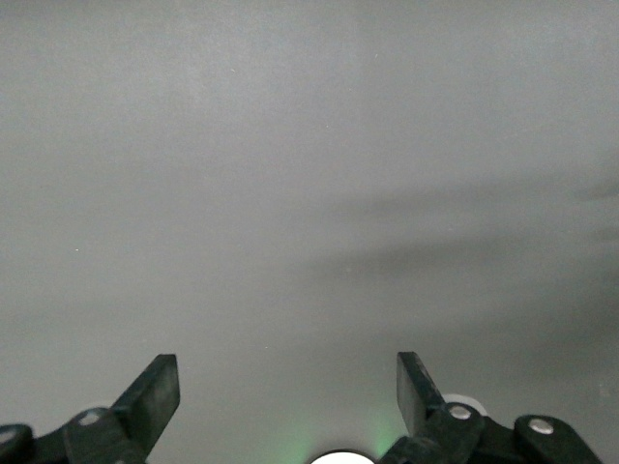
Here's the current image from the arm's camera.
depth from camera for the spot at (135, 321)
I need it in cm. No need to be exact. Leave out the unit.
58
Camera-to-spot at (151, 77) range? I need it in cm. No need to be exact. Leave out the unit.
48
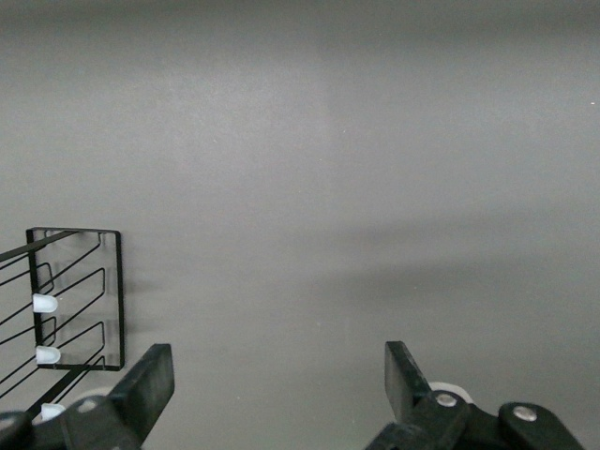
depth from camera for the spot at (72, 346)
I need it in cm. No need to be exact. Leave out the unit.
57
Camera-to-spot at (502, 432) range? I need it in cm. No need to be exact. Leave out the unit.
10
